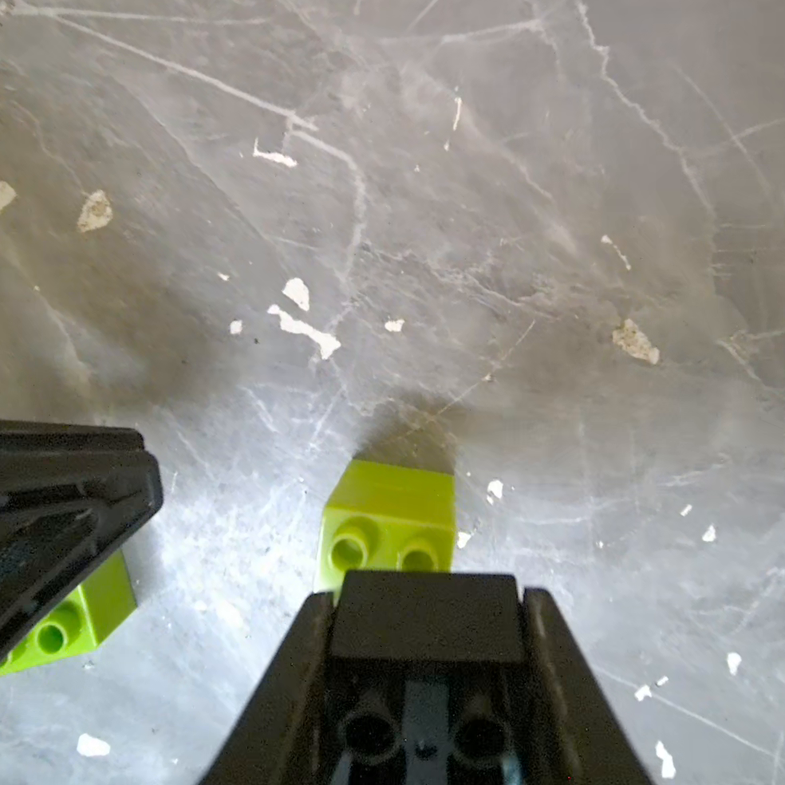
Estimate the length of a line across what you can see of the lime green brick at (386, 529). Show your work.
Real size ≈ 3.2 cm
Opposite edges: (322, 523), (455, 537)
Apparent size = √((455 - 322)² + (537 - 523)²) = 134 px
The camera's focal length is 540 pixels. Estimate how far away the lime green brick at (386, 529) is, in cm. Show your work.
Depth = focal length · real size / apparent size = 540 · 3.2 / 134 = 12.9 cm
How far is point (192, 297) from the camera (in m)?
0.168
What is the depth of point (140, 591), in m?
0.170
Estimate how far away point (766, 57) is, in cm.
16.3
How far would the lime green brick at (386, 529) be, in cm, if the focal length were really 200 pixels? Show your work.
Depth = focal length · real size / apparent size = 200 · 3.2 / 134 = 4.8 cm
